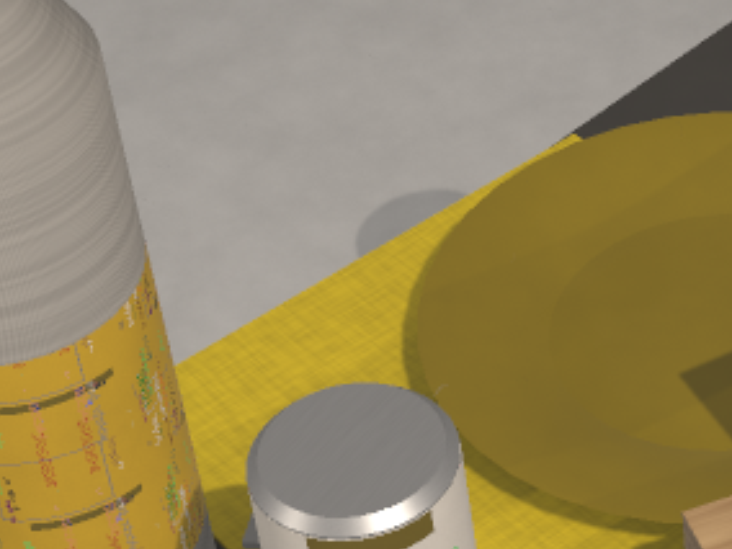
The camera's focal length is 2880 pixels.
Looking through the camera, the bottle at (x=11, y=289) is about 0.865 metres away.
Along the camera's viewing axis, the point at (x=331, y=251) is 2.380 metres out.
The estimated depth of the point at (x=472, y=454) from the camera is 1.045 metres.
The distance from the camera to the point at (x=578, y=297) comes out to 1.095 metres.
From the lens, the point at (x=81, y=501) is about 0.925 metres away.
